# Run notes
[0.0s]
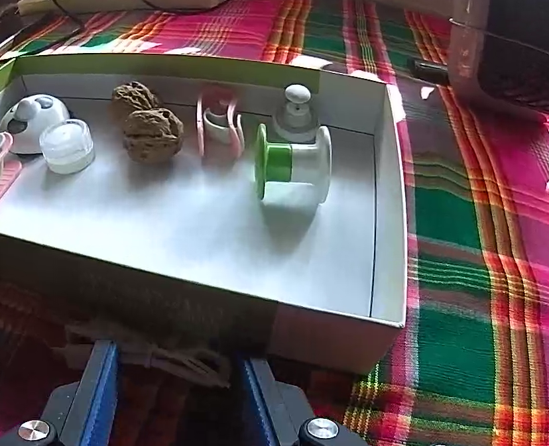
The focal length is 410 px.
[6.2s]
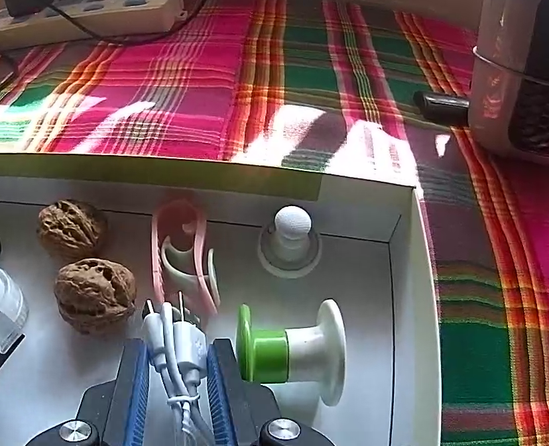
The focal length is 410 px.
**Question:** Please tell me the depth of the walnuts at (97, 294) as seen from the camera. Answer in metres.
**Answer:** 0.123 m

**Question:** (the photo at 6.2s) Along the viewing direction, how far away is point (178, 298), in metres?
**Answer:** 0.141 m

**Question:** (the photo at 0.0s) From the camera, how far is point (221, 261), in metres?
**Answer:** 0.161 m

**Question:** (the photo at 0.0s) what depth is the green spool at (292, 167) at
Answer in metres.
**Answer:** 0.170 m

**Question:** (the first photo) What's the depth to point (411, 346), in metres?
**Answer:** 0.144 m

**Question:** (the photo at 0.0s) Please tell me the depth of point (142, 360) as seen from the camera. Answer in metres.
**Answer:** 0.129 m

